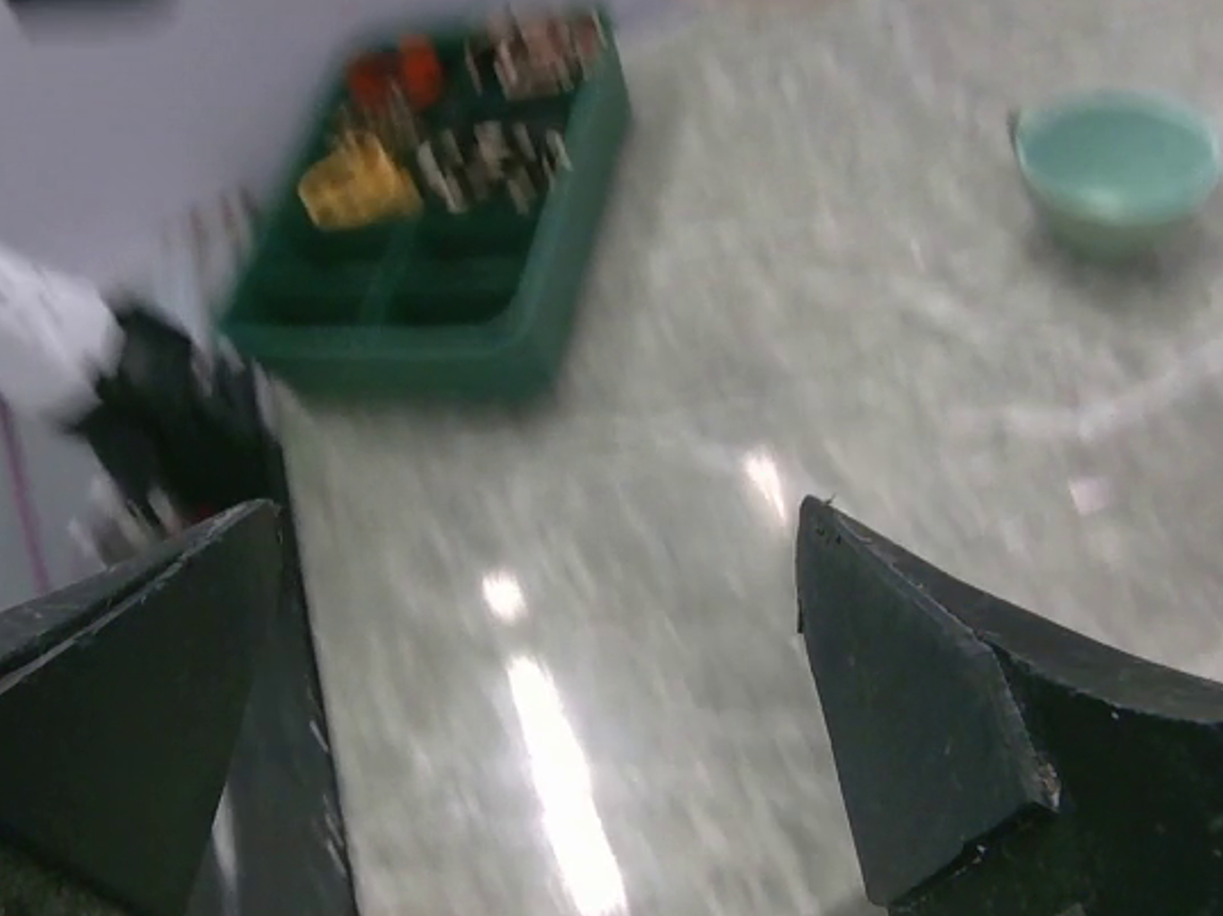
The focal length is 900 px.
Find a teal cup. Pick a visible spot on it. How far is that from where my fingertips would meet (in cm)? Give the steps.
Where the fingertips would meet: pixel (531, 523), depth ~ 14.9 cm
Teal cup: pixel (1117, 167), depth ~ 50.5 cm
Ahead = object depth - fingertip depth = 50.5 - 14.9 = 35.6 cm
Right of the fingertips ~ 32.1 cm
Down from the fingertips ~ -15.8 cm
Straight-line distance = sqrt(ahead**2 + right**2 + down**2) = sqrt(35.6**2 + 32.1**2 + (-15.8)**2) = 50.5 cm
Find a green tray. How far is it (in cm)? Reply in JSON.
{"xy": [429, 247], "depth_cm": 61.9}
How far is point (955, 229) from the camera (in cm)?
54.6
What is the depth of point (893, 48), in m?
0.643
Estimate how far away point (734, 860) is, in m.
0.405
